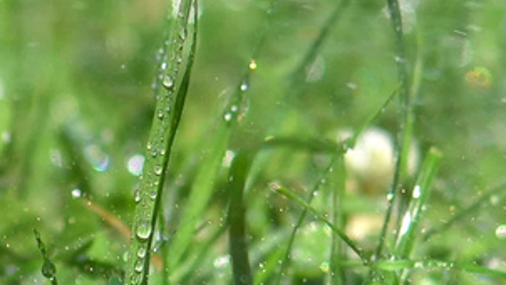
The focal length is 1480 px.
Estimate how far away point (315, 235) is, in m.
0.33
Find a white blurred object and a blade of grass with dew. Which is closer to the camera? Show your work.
White blurred object: at (374, 161), depth: about 39.3 cm
Blade of grass with dew: at (151, 195), depth: about 25.0 cm
Comparison: 25.0 < 39.3
Closer: blade of grass with dew
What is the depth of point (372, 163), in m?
0.39
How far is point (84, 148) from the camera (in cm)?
39.2
